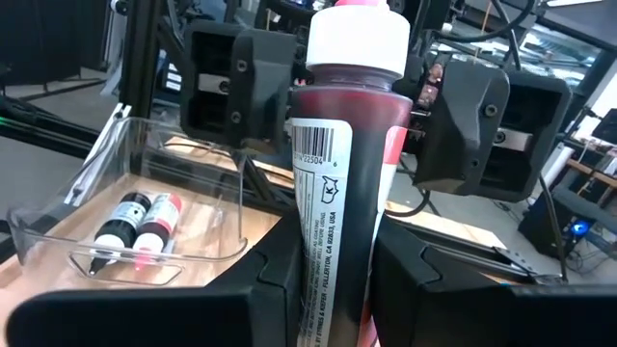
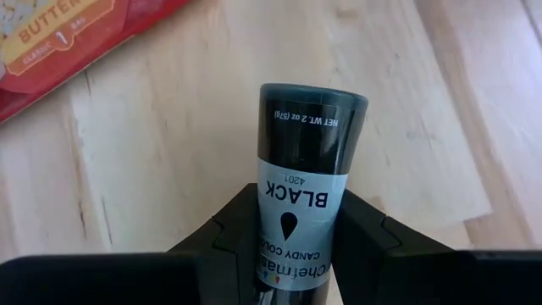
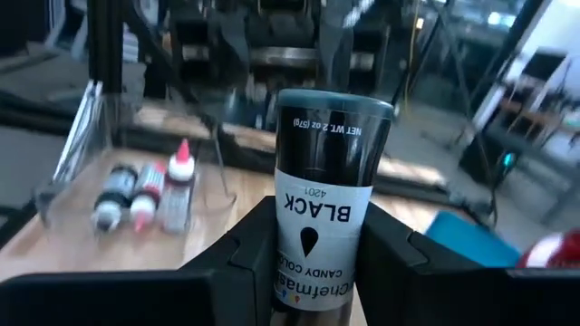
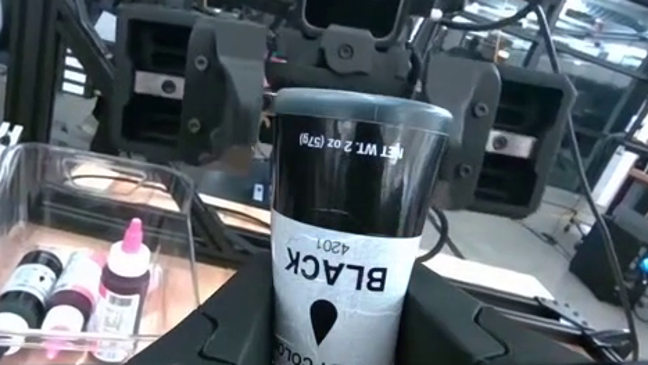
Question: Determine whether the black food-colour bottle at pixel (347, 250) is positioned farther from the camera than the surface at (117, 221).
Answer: no

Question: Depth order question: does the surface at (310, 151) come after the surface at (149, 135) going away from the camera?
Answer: no

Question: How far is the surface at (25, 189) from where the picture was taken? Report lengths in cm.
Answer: Its depth is about 44.3 centimeters.

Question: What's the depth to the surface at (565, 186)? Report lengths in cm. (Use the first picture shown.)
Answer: About 323.8 centimeters.

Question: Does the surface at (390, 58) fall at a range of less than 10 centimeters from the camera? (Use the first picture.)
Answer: yes

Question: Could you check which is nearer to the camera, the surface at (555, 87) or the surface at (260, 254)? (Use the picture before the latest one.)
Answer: It's the surface at (260, 254).

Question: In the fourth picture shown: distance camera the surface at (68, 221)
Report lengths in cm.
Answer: It's 47.4 centimeters away.

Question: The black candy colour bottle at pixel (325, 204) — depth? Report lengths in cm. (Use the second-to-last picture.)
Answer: It's roughly 8.1 centimeters from the lens.

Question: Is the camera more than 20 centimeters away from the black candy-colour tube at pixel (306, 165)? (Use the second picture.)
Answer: no

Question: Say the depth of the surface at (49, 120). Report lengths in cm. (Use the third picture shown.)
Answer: The surface at (49, 120) sits about 48.5 centimeters away.

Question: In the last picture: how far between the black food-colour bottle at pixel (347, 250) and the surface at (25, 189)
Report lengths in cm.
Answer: 47.8 centimeters or so.

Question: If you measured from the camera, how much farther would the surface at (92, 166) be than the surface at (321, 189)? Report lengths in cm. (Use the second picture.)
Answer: I'd say 5.8 centimeters.

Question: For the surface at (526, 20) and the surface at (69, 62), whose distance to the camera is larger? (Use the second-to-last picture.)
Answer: I think the surface at (526, 20).

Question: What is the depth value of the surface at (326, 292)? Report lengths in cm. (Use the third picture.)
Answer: It's 8.7 centimeters away.

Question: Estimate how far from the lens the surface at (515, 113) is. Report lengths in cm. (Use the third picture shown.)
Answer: Looks like 327.2 centimeters.

